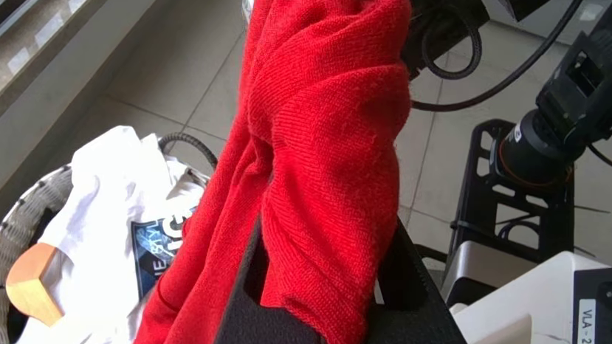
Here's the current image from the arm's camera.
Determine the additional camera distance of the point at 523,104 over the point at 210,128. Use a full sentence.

The difference in camera distance, the point at 523,104 minus the point at 210,128, is 0.24 m.

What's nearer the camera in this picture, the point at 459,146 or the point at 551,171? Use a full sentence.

Depth-wise, of the point at 459,146 and the point at 551,171, the nearer is the point at 551,171.

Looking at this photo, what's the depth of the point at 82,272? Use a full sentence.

The camera sees the point at 82,272 at a depth of 0.65 m.

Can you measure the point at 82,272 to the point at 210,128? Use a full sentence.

The direct distance between the point at 82,272 and the point at 210,128 works out to 0.63 m.

